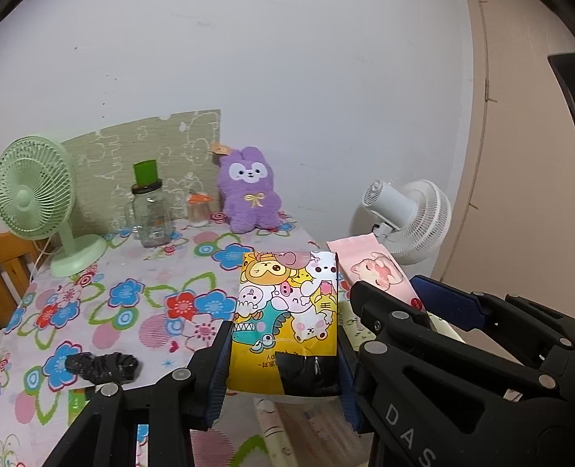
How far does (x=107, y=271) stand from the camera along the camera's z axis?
407 millimetres

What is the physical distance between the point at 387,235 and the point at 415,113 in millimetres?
486

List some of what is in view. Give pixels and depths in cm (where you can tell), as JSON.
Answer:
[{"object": "glass jar", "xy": [151, 216]}, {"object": "flowered worktop", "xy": [125, 305], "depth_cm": 33.2}, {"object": "black scrunchie", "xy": [102, 367], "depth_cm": 19.9}, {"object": "purple plush bunny", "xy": [250, 196], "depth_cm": 54.8}, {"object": "yellow cartoon tissue pack", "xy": [288, 321], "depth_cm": 10.0}, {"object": "green fan", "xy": [34, 192]}]

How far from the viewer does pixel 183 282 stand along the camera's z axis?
1.291 feet

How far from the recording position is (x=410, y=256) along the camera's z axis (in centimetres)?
66.7

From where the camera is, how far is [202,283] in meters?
0.40

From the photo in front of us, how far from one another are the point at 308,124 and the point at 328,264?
0.63 meters

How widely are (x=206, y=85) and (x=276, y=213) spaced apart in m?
0.37

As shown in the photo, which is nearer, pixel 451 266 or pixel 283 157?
pixel 283 157

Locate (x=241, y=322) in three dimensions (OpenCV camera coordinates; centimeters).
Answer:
(-1.9, 3.7, 9.9)

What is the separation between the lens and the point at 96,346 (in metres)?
0.25

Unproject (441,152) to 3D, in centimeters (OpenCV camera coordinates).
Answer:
(65.5, -36.8, 87.9)

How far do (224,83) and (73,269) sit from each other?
1.833 ft

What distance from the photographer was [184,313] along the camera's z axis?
32.9cm

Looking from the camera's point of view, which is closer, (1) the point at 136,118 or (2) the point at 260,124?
(1) the point at 136,118

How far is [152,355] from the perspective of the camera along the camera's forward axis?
10.14 inches

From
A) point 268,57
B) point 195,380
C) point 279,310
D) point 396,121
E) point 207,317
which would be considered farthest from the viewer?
point 396,121

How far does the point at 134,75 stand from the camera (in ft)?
1.39
